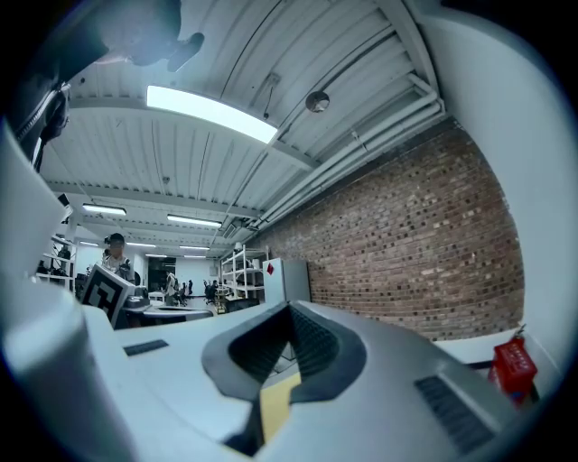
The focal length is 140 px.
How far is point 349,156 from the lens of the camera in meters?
1.409

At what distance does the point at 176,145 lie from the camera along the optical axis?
1252 millimetres

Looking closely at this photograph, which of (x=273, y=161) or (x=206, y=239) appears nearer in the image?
(x=273, y=161)

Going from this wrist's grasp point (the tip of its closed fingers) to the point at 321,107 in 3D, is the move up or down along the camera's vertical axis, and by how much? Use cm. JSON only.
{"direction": "up", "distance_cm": 102.6}

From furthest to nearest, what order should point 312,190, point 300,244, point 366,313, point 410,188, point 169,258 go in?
point 169,258
point 300,244
point 312,190
point 366,313
point 410,188

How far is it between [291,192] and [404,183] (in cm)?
151.8

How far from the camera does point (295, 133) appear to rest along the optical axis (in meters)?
1.446

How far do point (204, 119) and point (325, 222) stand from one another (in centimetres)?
188.2

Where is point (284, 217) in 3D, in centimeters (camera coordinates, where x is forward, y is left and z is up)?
(287.6, 14.1, 32.0)

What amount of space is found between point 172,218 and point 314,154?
9.548 feet

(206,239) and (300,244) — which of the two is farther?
(206,239)

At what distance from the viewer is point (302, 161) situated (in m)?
1.700

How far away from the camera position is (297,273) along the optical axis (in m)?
1.975

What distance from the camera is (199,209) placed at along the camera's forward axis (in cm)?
244.2

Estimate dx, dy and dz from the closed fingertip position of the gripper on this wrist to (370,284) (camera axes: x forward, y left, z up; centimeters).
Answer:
(127.0, -92.4, -54.1)

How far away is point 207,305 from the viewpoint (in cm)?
421.1

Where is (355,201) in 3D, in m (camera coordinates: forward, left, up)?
(1.647, -0.839, 0.406)

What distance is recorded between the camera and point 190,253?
4364mm

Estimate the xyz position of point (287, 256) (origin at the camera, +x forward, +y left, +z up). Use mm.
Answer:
(2636, 59, -467)

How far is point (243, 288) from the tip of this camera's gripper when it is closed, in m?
3.047

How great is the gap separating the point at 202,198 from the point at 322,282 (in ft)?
8.954

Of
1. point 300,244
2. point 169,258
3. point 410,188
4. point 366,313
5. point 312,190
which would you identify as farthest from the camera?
point 169,258

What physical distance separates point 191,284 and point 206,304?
0.922 metres

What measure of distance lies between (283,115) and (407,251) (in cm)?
193.2

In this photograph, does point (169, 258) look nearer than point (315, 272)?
No

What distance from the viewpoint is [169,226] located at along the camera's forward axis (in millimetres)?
3327

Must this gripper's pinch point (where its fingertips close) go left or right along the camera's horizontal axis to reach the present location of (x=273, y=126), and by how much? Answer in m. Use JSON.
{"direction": "left", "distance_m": 0.148}
